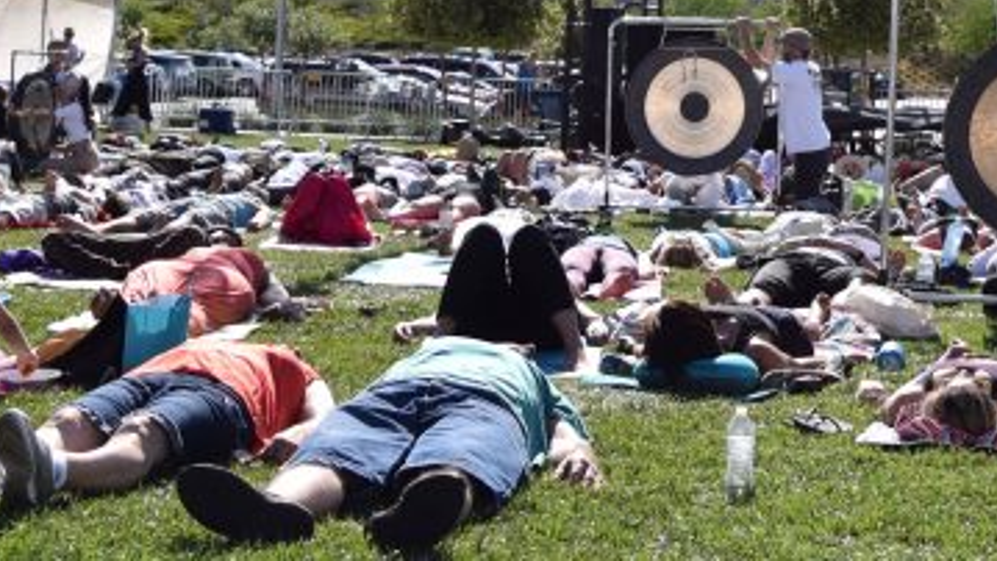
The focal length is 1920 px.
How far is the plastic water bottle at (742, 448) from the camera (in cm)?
673.0
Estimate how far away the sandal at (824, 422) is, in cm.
795.7
